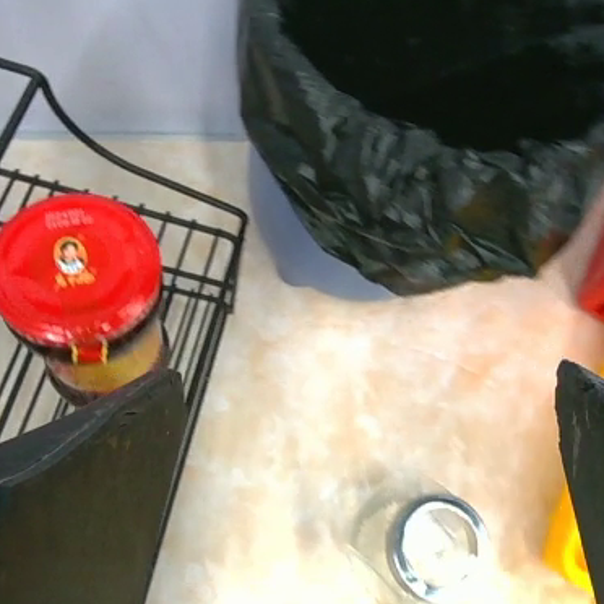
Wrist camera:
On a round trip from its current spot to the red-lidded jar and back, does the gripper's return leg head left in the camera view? no
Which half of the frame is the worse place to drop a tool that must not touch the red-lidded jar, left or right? left
